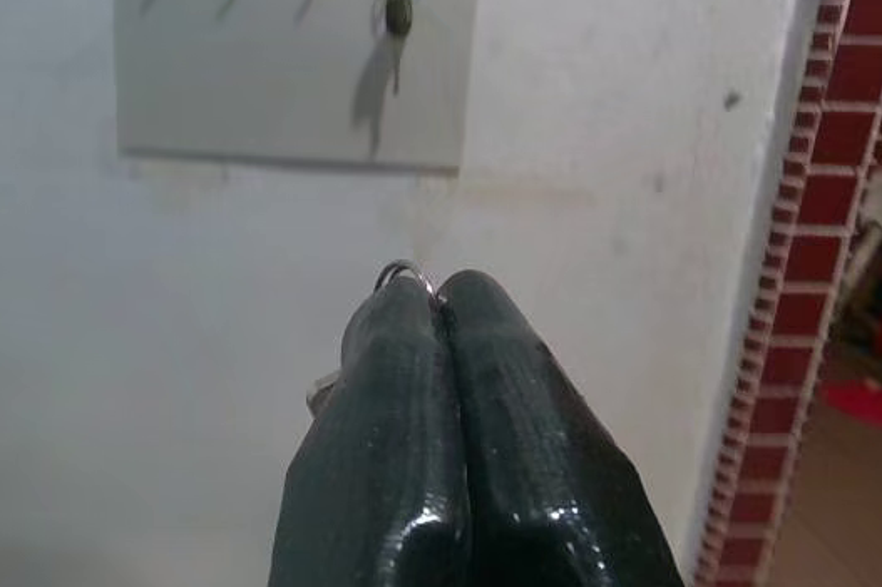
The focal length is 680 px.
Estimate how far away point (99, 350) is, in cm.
62.5
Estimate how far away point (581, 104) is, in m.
0.567
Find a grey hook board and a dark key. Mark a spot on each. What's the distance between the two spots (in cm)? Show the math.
Grey hook board: at (293, 87), depth ≈ 55.6 cm
Dark key: at (399, 17), depth ≈ 53.2 cm
Gap across the image ≈ 9.8 cm
Depth gap = 55.6 − 53.2 = 2.4 cm
Distance = √(gap across the image² + depth gap²) = √(9.8² + 2.4²) = 10.1 cm
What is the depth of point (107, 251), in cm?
59.9
